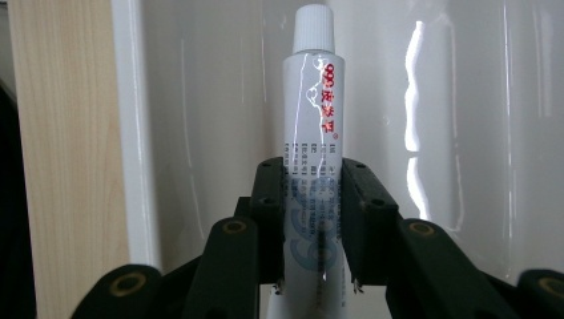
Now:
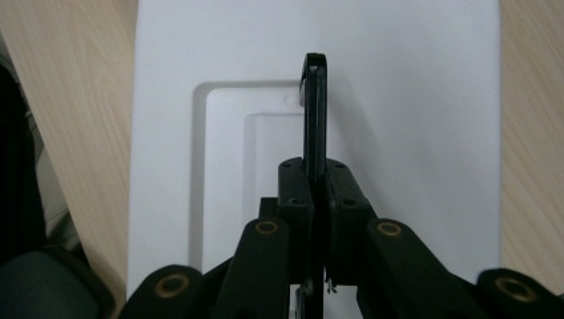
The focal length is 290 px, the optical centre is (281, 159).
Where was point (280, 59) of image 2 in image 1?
out of view
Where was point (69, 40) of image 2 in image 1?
[100, 226]
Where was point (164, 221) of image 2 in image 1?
out of view
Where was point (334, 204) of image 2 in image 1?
on the gripper
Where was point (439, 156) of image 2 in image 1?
out of view
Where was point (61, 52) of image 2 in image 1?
[87, 236]
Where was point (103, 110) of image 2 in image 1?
out of view
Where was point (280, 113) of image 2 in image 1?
out of view
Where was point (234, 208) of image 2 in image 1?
out of view
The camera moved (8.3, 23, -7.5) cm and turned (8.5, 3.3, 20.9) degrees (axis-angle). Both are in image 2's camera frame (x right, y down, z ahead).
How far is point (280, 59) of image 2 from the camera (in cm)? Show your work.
In image 1: out of view, so can't triangulate
Depth ≈ 13.3 cm
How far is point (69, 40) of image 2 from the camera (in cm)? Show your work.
In image 1: (100, 226)
Lens distortion: small
Corrected for the turn = (100, 226) rotated by (-8.5, -3.3, -20.9) degrees = (112, 347)
Parallax in y = 347 - 40 = 307 px
Pixels from centre = 347 - 159 = 188 px
Depth = (focal length * move down - pixels from centre * move ahead) / parallax = (290 * 23 - 188 * (-7.5)) / 307 = (6670 - (-1410)) / 307 = 8080 / 307 = 26.3 cm
